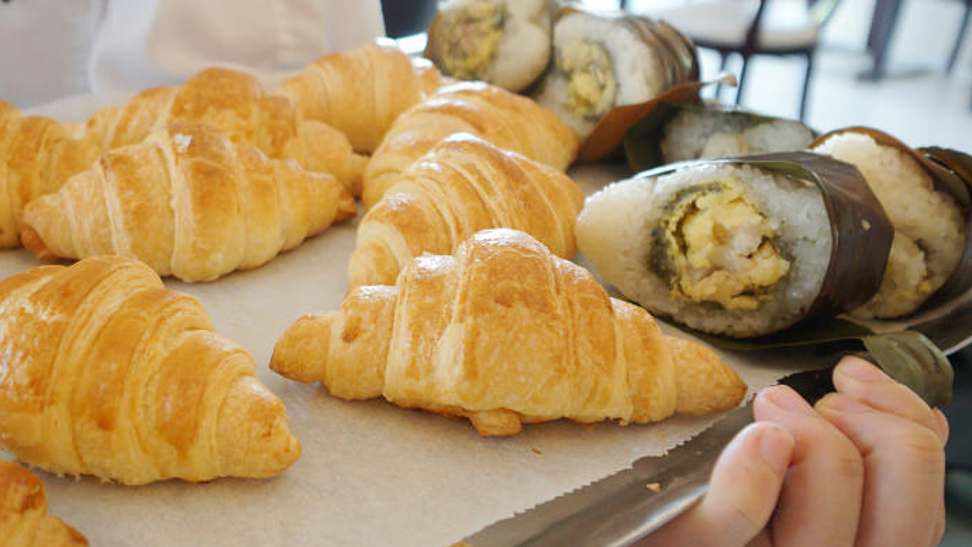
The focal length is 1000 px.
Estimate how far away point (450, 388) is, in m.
0.23
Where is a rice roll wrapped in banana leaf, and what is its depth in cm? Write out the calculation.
Position in the image: (738, 241)
Edges: (578, 241), (891, 241)
Apparent span = 891 - 578 = 313 px
Real span ≈ 8.6 cm
Depth = focal length * real span / apparent span = 1000 * 8.6 / 313 = 27.5 cm
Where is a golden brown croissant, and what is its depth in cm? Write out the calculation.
Position in the image: (503, 343)
Edges: (292, 326), (744, 385)
Apparent span = sqrt((744 - 292)^2 + (385 - 326)^2) = 456 px
Real span ≈ 11.1 cm
Depth = focal length * real span / apparent span = 1000 * 11.1 / 456 = 24.3 cm
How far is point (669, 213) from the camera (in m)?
0.28
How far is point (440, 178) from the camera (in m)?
0.30
